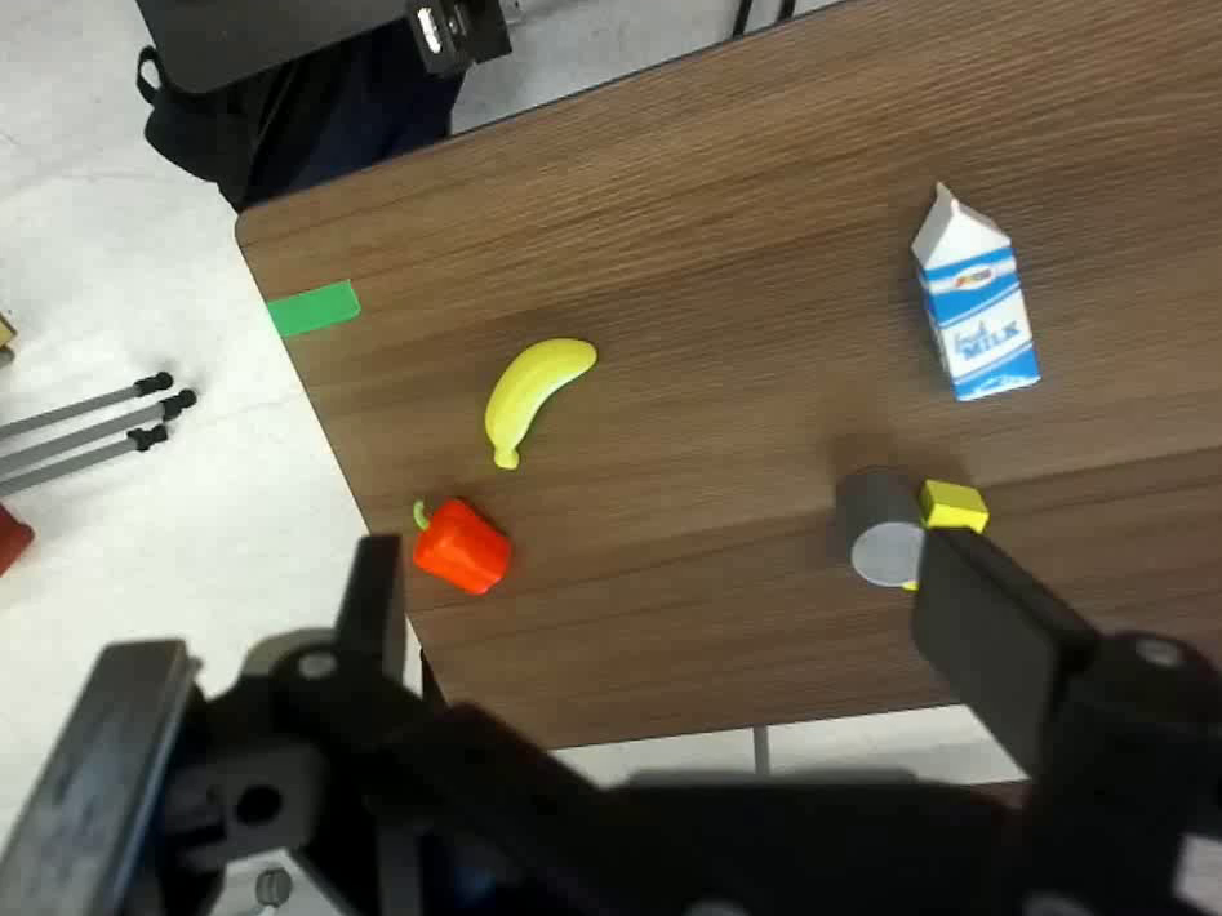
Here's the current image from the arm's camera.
Do you think the red toy pepper is too wide for the gripper fingers if they open to 140mm? Yes or no?
No
The camera is staying still. Which way should the yellow block near column 951, row 505 move so it's centred from side to side in the photo?
left
in this photo, which way does the banana toy have to slide to end up at the grey cylinder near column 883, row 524: right or left?
right
How must the red toy pepper near column 463, row 552 translate in the camera frame (left/right, up/down, forward/back) to arrive where the banana toy near column 555, row 359 is? Report lengths in millimetres. No need to be exact.
56 right, then 119 up, then 48 back
